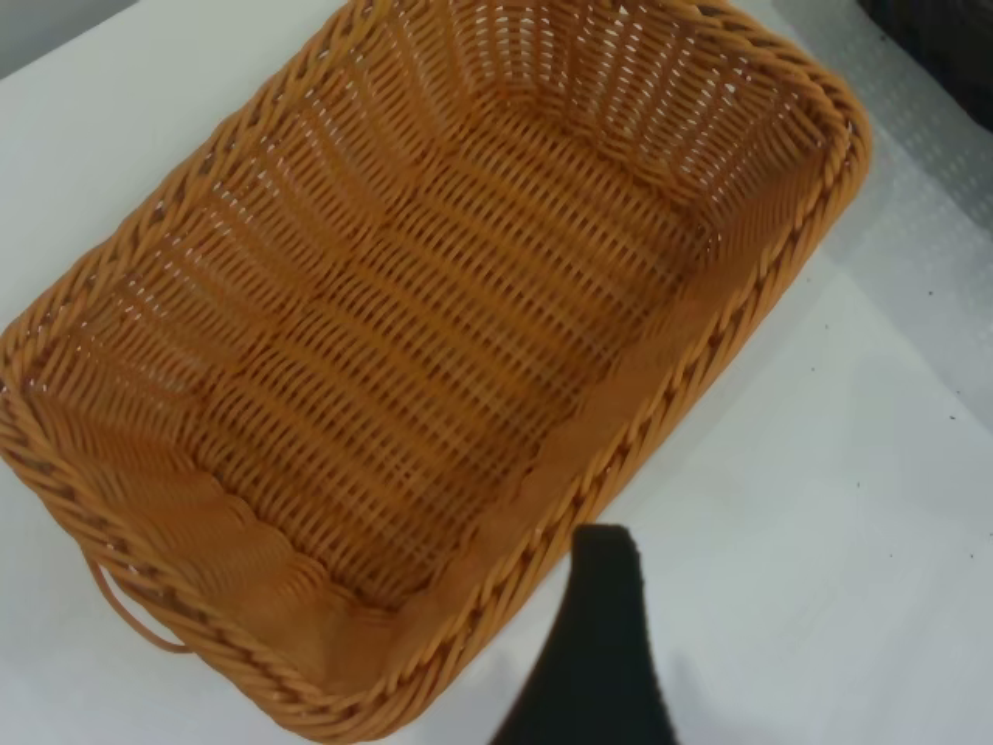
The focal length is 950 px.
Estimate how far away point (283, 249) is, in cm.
41.1
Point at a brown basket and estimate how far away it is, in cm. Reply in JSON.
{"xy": [329, 404], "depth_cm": 41.7}
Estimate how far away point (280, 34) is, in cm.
47.2
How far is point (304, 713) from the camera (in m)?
0.296
